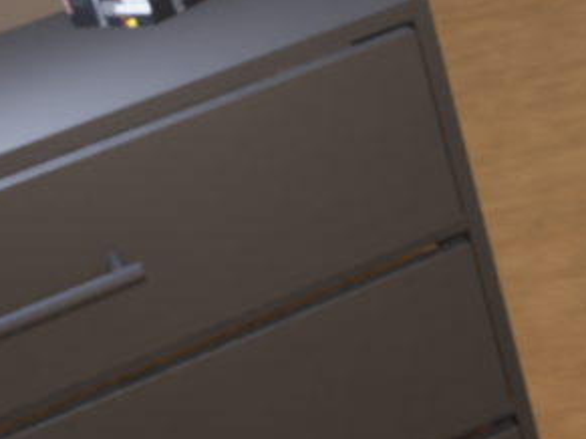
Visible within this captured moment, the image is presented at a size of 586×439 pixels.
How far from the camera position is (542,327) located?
1303mm

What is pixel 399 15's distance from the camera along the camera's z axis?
63.0 cm

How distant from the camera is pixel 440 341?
0.69 m

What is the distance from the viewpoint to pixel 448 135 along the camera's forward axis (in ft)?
2.17

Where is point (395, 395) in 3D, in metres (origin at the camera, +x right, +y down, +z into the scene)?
(0.060, 0.103, 0.691)

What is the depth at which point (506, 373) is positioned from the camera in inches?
28.52

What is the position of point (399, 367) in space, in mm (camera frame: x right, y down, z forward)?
(62, 86, 686)

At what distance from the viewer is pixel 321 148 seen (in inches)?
24.70

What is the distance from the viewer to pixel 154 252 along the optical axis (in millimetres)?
617

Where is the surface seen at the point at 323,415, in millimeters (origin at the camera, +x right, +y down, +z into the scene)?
(17, 113, 680)

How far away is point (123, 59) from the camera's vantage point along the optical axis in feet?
2.27

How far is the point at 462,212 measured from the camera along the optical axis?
66.6cm
